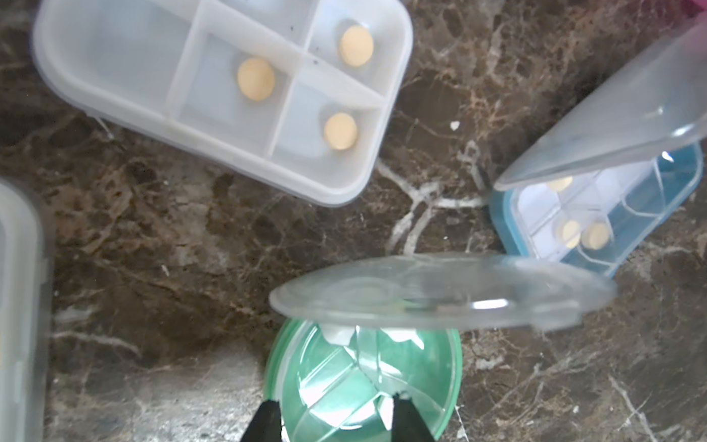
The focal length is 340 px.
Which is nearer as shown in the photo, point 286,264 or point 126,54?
point 126,54

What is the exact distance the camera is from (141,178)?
0.101m

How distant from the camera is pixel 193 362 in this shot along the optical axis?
4.33 inches

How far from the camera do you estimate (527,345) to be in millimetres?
168

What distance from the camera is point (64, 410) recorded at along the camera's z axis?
0.318 ft

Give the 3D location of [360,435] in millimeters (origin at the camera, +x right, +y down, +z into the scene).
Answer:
(2, 75, 126)

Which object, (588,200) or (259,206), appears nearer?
(259,206)

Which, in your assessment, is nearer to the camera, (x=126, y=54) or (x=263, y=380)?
(x=126, y=54)

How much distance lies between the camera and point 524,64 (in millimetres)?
153

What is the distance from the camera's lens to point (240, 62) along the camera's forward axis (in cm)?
10.2

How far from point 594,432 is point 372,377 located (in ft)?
0.492

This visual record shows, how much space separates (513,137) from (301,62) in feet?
0.338

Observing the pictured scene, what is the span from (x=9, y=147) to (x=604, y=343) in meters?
0.262

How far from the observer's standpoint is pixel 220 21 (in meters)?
0.089

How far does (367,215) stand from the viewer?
0.130 metres

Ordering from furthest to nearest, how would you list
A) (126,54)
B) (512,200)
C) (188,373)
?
(512,200) → (188,373) → (126,54)

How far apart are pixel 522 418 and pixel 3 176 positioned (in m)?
0.221

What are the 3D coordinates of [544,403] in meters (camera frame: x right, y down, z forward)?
(0.096, 0.086, 0.175)

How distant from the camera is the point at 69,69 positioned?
0.264 ft

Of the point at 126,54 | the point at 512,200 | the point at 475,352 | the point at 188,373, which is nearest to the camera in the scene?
the point at 126,54

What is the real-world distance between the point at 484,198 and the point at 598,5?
0.338ft

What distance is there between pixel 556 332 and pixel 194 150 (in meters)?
0.181

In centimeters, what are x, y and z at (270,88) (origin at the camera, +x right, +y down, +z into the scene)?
(-2.6, -3.8, 10.5)
